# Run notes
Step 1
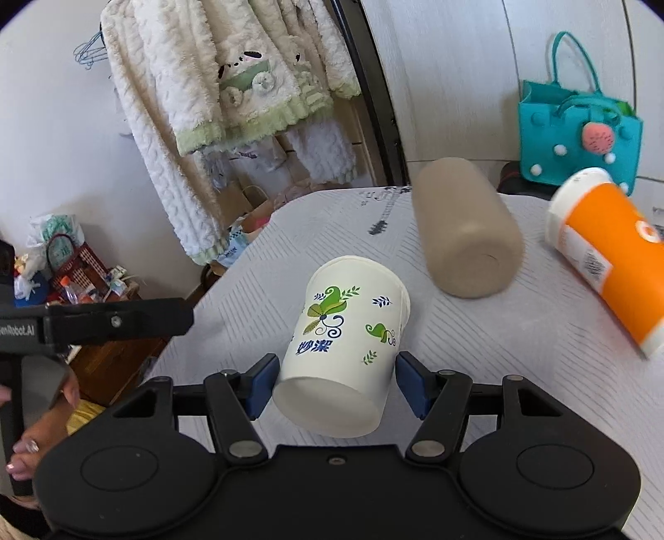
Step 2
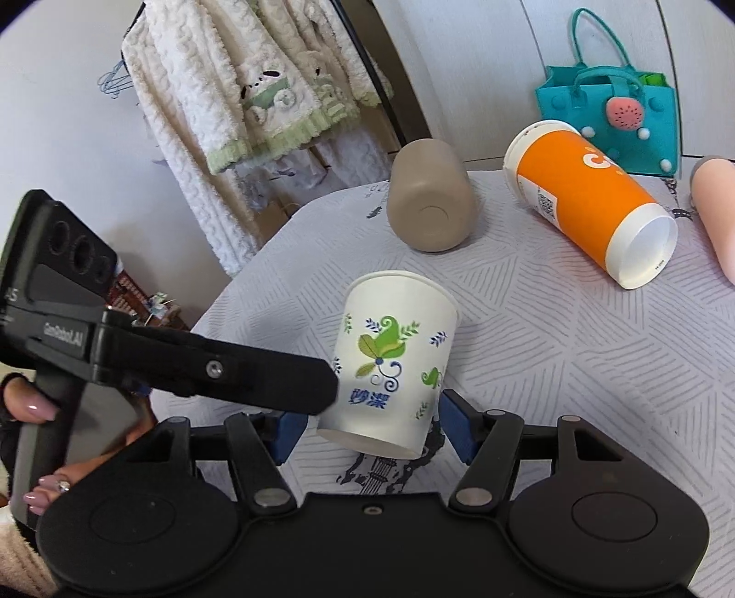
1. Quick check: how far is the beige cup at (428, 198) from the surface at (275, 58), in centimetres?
59.5 cm
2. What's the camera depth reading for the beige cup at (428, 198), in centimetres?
24.5 cm or so.
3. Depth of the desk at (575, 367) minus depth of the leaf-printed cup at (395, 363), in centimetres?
Estimated 3.0 cm.
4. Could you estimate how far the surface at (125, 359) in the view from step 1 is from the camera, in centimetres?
The depth is 85.1 cm.
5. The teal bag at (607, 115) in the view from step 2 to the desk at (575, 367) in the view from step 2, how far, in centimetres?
Roughly 58.0 cm.
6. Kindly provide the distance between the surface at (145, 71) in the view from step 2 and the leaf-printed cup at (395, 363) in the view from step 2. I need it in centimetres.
Estimated: 103.4 cm.
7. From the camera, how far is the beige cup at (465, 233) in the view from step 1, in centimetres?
Roughly 18.2 cm.
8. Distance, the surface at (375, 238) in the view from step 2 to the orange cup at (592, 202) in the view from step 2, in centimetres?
About 21.6 cm.
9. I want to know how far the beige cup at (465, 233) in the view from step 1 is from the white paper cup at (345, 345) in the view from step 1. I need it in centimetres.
The distance is about 11.5 cm.
